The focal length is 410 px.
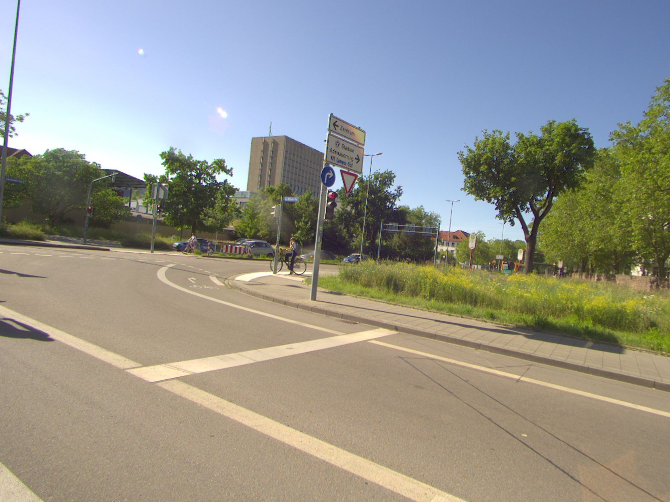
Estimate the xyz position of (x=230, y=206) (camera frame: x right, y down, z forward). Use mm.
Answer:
(-14599, -6051, 59731)

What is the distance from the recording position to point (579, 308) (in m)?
11.6

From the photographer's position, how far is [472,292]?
1331 cm

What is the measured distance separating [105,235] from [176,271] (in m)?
33.5

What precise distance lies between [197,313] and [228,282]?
6.92 m

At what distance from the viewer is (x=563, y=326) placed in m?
10.6

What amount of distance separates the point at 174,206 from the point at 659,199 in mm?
50444

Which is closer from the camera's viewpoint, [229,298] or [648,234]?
[229,298]

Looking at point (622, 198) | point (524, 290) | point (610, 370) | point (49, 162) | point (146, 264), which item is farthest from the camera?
point (49, 162)

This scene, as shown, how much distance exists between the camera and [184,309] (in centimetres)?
909

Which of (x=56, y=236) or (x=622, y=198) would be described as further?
(x=56, y=236)

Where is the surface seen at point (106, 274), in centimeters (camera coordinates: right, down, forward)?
(-725, 73, 1367)

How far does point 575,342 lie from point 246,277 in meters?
12.2

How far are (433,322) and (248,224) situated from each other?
2212 inches

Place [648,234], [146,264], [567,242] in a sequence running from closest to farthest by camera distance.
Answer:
1. [146,264]
2. [648,234]
3. [567,242]

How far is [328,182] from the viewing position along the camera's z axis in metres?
12.2

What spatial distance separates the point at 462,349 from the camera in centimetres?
824

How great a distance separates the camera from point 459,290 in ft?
44.0

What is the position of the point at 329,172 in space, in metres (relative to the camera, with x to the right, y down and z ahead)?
(-0.14, -2.21, 12.18)

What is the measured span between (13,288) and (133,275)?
201 inches

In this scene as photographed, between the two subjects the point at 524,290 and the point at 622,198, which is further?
the point at 622,198

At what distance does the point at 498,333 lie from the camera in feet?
32.1

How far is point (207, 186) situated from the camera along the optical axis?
56081 mm
